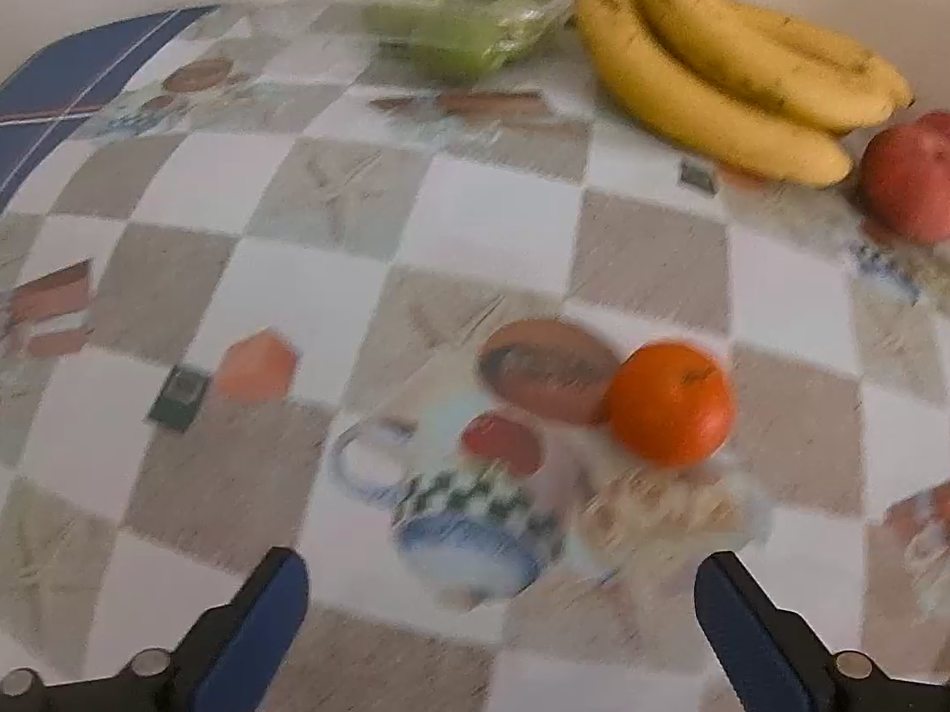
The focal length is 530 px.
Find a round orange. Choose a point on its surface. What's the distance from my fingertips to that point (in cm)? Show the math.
Where the fingertips would meet: at (495, 542), depth: about 13.1 cm
Round orange: at (671, 406), depth: about 14.7 cm
Forward = object depth - fingertip depth = 14.7 - 13.1 = 1.6 cm
Right of the fingertips: about 5.1 cm
Down from the fingertips: about -3.4 cm
Straight-line distance = sqrt(forward^2 + right^2 + down^2) = sqrt(1.6^2 + 5.1^2 + (-3.4)^2) = 6.3 cm
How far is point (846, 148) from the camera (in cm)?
26.8
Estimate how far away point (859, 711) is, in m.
0.06
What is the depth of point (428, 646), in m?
0.14
